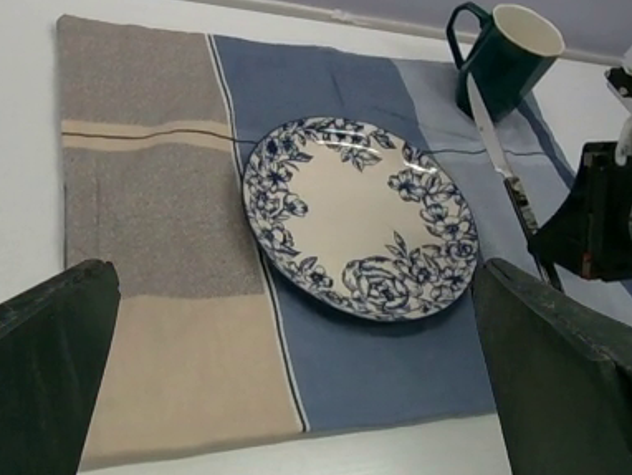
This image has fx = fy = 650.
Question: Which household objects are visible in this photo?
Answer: A plate, a mug, a knife and a cloth

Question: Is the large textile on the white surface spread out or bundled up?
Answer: The textile is spread out.

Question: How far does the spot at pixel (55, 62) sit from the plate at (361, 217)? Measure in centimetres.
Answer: Around 30.4 centimetres.

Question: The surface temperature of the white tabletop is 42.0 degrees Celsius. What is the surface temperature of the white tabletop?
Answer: The surface temperature of the white tabletop is 42.0 degrees Celsius.

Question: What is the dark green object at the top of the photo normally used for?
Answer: Drinking beverages

